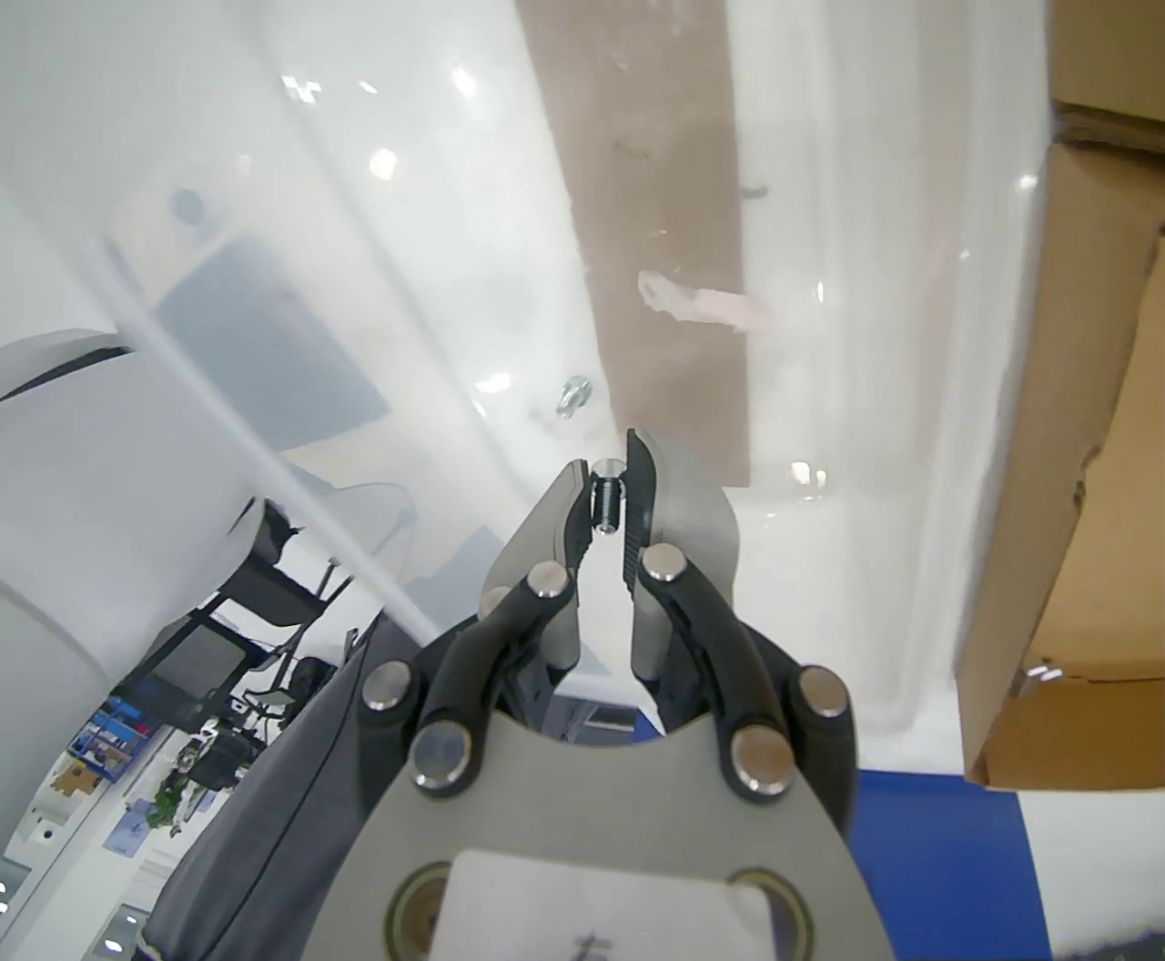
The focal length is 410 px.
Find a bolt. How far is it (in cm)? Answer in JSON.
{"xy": [604, 506], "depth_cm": 11.7}
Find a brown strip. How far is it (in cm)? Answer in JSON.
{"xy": [657, 227], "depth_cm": 14.2}
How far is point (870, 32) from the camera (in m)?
0.105
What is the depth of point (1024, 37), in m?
0.100
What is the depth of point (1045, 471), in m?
0.136
